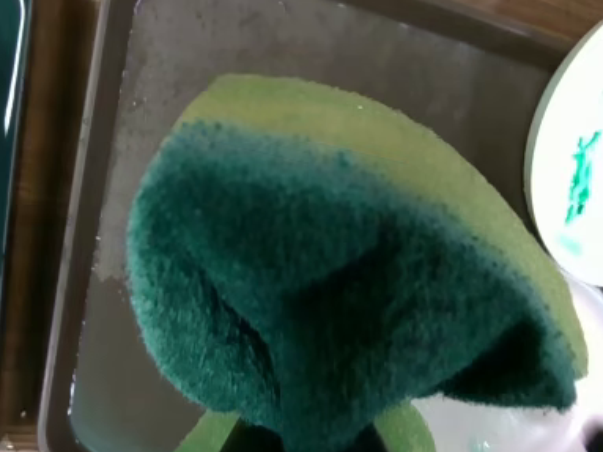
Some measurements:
Distance of the spot at (35, 385) from camera < 140 millimetres?
A: Yes
B: No
B: No
Is the spot at (244, 290) nearer to the point the photo was taken from than the spot at (19, 300)?
A: Yes
B: No
A: Yes
How far is the spot at (95, 93) from where the picture was taken?
A: 164 millimetres
B: 236 millimetres
C: 340 millimetres
D: 488 millimetres
B: 236 millimetres
How far into the scene is the spot at (589, 126), counting from the camera?
A: 485 millimetres
B: 779 millimetres
C: 302 millimetres
D: 1250 millimetres
C: 302 millimetres
What distance is there between the spot at (383, 388) and the spot at (244, 290)?
A: 24 millimetres
B: 48 millimetres
A: 24 millimetres
The spot at (95, 93) is how far from the spot at (180, 200)?
A: 355 millimetres
B: 59 millimetres
C: 195 millimetres
D: 108 millimetres
C: 195 millimetres
